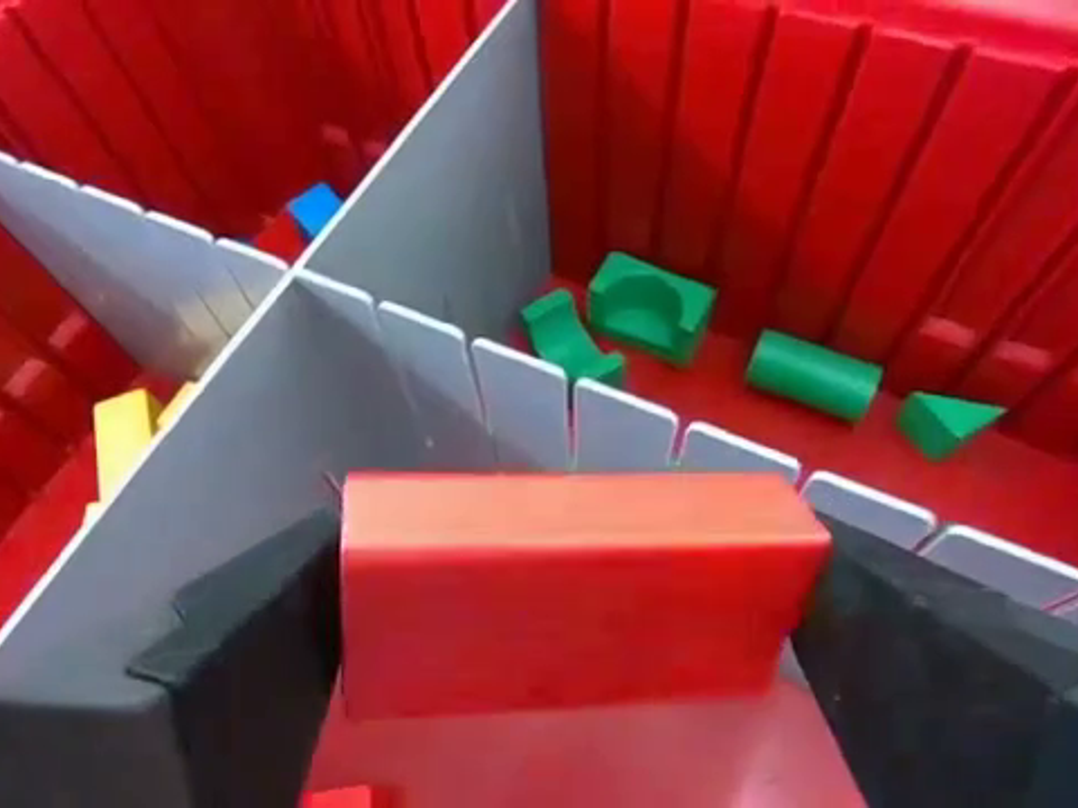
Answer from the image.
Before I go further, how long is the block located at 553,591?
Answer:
0.058 m
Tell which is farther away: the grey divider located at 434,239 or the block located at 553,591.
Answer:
the grey divider
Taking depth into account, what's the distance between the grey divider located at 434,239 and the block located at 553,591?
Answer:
0.220 m
